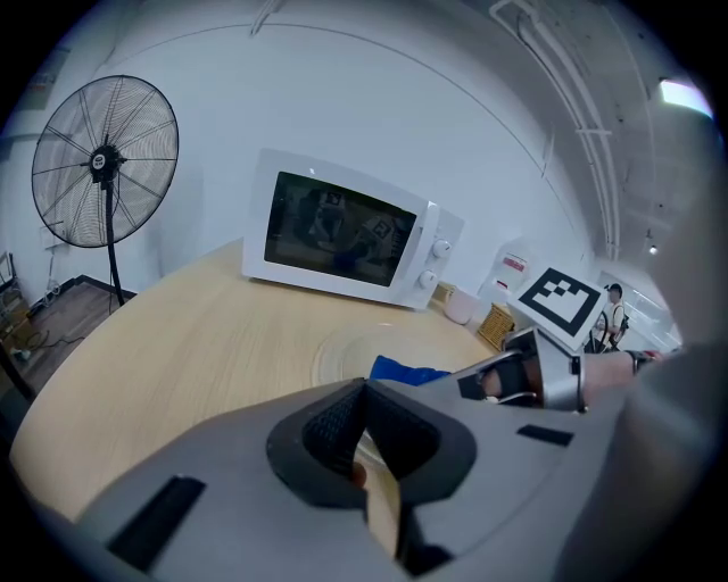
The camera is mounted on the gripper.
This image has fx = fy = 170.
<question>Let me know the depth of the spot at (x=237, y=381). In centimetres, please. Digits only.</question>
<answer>14.2</answer>
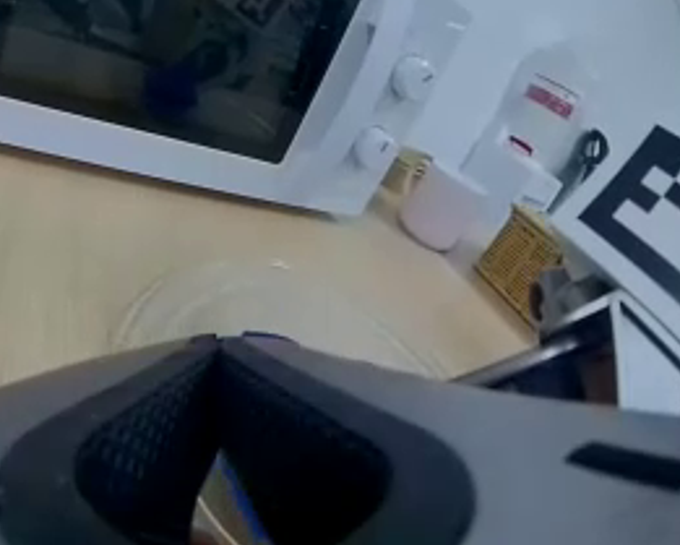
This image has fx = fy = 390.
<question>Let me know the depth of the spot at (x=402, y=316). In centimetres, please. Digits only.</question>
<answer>37.0</answer>
